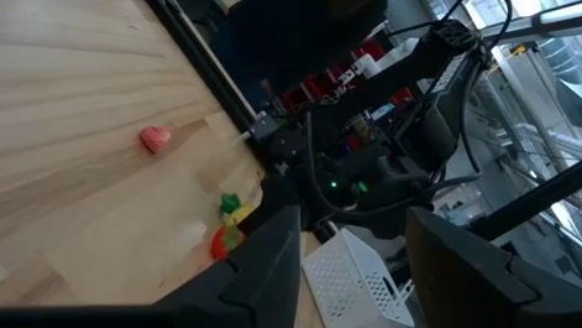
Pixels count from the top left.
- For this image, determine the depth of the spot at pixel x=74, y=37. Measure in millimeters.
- Looks like 448 millimeters.
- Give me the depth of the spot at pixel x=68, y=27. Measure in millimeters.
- Close to 447 millimeters.
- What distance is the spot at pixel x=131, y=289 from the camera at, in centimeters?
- It's roughly 31.3 centimeters from the lens.
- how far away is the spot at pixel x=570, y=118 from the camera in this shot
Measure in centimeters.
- About 376.5 centimeters.
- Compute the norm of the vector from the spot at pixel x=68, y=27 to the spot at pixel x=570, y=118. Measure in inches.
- 177.1 inches
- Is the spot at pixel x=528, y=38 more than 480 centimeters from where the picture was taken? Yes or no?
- No.
